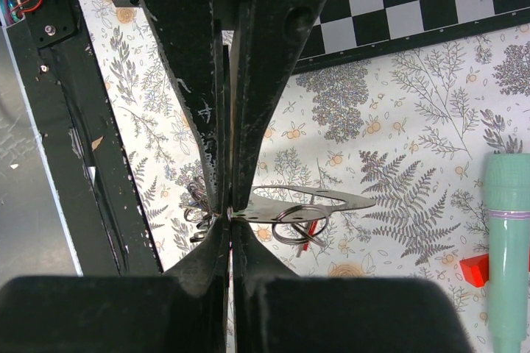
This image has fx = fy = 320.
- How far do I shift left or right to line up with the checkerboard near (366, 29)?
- Right 154 millimetres.
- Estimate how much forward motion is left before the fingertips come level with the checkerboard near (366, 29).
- 286 millimetres.
